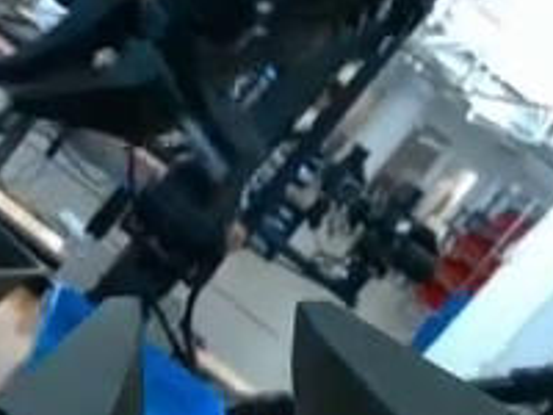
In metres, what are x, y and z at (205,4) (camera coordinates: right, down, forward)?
(-0.038, -0.105, 0.460)

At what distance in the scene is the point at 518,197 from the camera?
154.21 inches

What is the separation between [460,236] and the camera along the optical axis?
390.7 cm

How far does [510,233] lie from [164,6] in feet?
11.818

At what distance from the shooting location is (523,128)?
3.892 meters

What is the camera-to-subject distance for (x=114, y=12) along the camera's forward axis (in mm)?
463

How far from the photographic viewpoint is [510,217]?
3.915 m

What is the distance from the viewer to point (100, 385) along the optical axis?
0.259 feet

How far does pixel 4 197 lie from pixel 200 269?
0.883 ft

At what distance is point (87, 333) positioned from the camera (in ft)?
0.304

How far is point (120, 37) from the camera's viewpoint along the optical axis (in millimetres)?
464

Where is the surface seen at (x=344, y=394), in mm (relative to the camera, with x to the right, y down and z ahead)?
(6, 18, 88)

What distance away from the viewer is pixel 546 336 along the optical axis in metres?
3.709

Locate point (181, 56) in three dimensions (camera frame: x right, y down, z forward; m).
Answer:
(-0.051, -0.080, 0.469)
